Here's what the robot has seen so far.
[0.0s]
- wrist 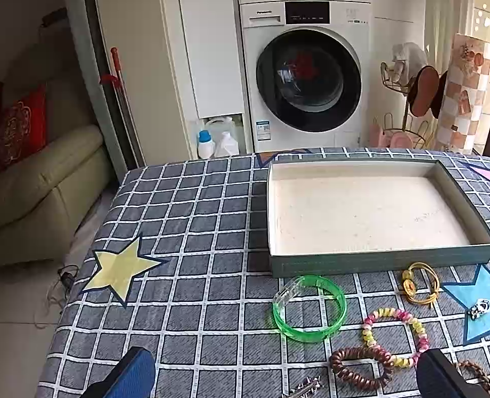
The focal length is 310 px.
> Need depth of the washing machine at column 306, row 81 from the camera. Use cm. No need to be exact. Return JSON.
{"answer_cm": 132}
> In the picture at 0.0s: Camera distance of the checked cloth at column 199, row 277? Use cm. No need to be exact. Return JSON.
{"answer_cm": 36}
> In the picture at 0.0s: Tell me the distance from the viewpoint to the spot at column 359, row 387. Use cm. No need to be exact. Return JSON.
{"answer_cm": 22}
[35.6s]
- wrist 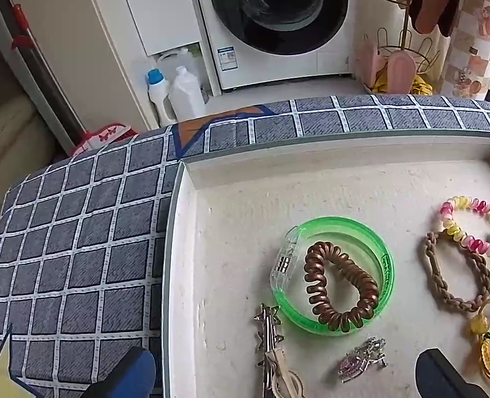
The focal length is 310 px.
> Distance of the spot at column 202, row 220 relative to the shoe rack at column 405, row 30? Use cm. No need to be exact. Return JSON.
{"answer_cm": 125}
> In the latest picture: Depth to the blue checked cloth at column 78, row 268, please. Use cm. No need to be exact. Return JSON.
{"answer_cm": 24}
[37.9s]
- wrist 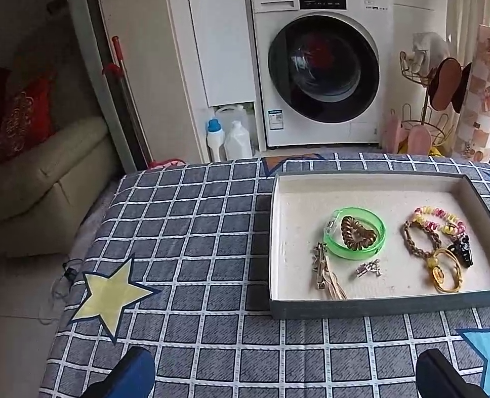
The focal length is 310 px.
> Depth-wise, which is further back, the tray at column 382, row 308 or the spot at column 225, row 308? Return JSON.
{"answer": "spot at column 225, row 308"}
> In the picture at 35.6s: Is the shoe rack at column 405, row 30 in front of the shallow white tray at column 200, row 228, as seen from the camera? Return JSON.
{"answer": false}
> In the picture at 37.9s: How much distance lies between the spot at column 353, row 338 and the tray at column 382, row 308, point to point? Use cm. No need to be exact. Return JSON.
{"answer_cm": 4}
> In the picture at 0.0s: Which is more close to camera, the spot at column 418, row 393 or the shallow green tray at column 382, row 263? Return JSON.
{"answer": "spot at column 418, row 393"}
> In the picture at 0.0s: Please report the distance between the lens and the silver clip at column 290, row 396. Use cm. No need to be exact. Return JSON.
{"answer_cm": 23}
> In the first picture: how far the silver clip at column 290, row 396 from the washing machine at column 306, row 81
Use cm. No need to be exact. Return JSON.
{"answer_cm": 132}
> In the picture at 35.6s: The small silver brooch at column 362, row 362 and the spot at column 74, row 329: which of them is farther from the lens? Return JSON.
{"answer": "spot at column 74, row 329"}
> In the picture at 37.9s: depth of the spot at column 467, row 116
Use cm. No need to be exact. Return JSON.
{"answer_cm": 91}
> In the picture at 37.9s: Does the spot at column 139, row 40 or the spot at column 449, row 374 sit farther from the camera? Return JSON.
{"answer": "spot at column 139, row 40"}
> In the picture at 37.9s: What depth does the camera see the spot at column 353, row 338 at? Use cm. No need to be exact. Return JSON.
{"answer_cm": 26}
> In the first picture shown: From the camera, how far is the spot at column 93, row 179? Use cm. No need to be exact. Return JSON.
{"answer_cm": 126}
